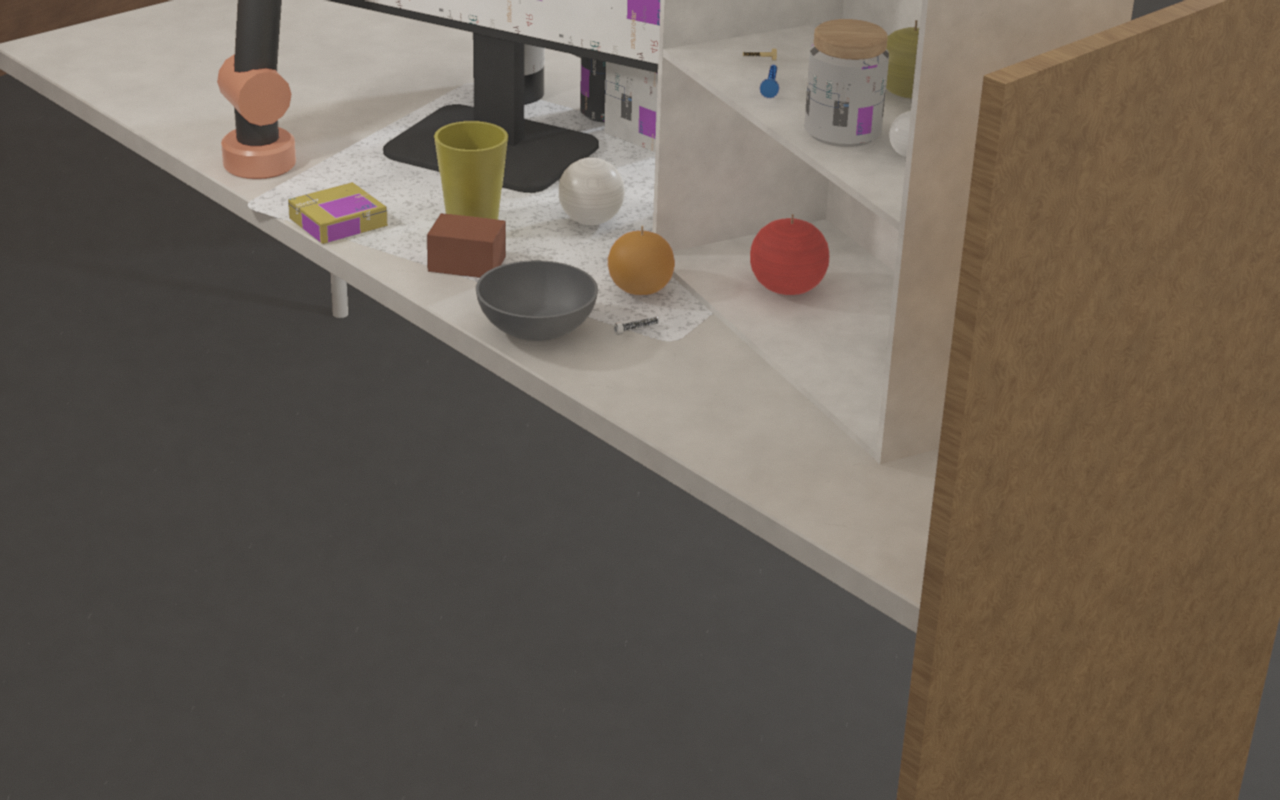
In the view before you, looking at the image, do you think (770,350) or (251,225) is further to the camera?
(251,225)

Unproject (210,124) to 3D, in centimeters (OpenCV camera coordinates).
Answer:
(-52.0, -33.4, 254.9)

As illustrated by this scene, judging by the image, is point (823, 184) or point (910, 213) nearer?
point (910, 213)

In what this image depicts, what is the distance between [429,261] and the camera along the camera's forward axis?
222.8 centimetres

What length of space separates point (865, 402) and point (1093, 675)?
33.3 cm

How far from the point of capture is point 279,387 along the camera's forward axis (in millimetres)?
3661

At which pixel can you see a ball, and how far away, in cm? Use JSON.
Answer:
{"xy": [591, 191], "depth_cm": 229.3}

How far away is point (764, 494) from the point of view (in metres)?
1.887

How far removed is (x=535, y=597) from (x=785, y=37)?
1223 mm

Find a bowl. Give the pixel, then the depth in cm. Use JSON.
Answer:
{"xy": [536, 298], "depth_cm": 216.8}

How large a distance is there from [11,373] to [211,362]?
34.3 cm

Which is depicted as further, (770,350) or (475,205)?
(475,205)

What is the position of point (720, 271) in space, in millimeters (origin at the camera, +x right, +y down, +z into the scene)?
(86, -137, 2238)

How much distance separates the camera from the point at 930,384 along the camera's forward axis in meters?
1.916

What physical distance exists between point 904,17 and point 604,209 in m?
0.396

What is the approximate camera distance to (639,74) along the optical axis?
8.146ft

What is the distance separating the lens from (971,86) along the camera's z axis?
1.770 metres

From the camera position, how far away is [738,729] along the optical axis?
2.909 meters

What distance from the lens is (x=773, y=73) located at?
6.775 feet
